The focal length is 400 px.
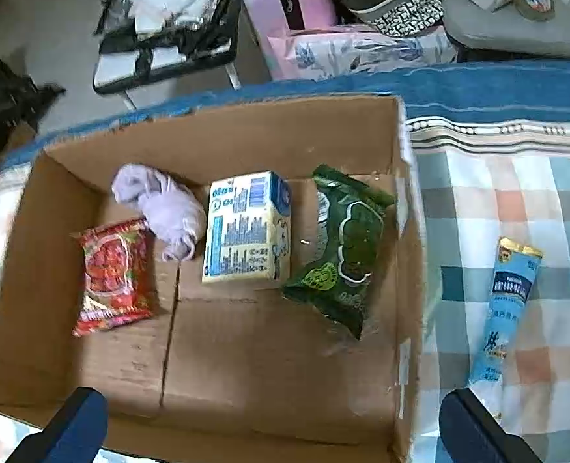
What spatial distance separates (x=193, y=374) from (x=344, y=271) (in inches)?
6.40

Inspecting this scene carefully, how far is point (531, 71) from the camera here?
0.377 metres

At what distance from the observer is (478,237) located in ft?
1.063

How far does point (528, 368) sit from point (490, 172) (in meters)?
0.181

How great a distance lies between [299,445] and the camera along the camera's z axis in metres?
0.270

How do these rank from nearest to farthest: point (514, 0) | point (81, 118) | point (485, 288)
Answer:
point (485, 288)
point (514, 0)
point (81, 118)

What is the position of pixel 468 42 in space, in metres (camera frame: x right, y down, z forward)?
(0.440, -0.468, 0.824)

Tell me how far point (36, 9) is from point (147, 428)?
10.789ft

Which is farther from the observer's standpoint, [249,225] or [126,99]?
[126,99]

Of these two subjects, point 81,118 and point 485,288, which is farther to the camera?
point 81,118

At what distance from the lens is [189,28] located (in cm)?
93.0

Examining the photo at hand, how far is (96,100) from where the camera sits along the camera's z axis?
1.615 metres

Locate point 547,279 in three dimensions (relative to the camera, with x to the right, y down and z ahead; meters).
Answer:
(0.231, 0.036, 0.297)

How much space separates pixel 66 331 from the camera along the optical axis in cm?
36.2

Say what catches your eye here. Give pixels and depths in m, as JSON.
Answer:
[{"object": "cardboard box", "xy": [209, 407], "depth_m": 0.313}]

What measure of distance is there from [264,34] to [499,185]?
0.872 m

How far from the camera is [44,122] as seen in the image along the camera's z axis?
5.448 feet

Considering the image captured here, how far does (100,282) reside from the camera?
13.62 inches
